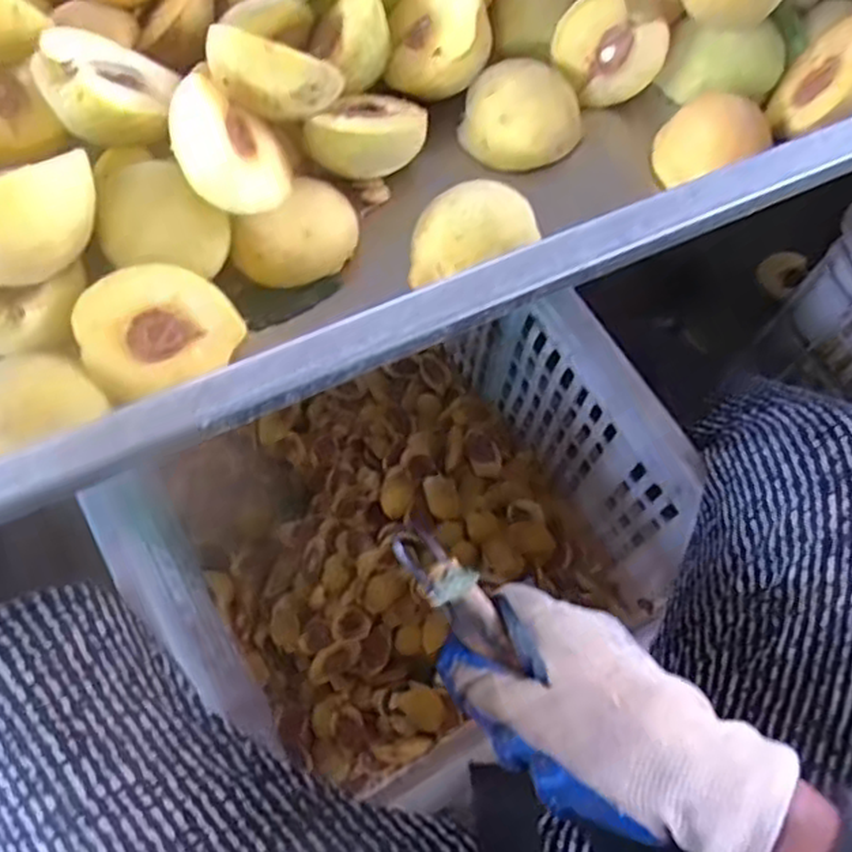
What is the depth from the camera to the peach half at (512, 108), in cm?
43.3
